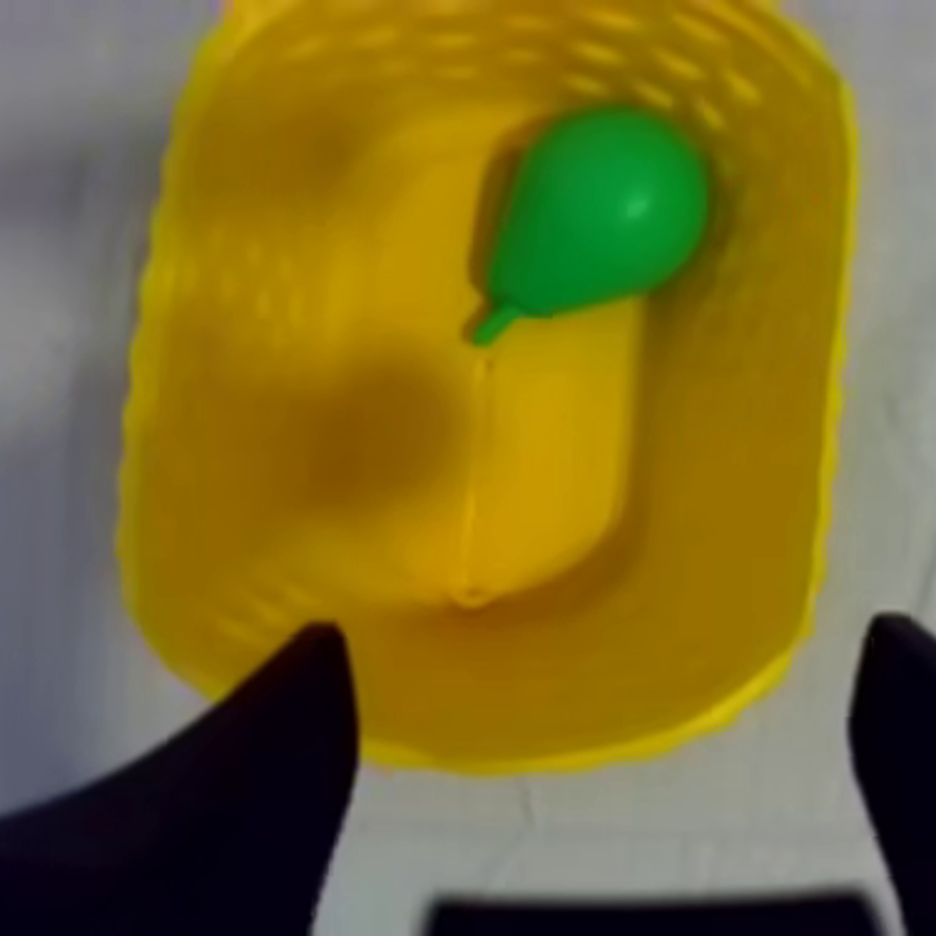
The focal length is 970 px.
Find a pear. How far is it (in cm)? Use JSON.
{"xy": [603, 207], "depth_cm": 29.1}
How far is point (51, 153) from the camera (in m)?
0.337
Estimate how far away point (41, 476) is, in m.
0.341
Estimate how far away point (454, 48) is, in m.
0.293
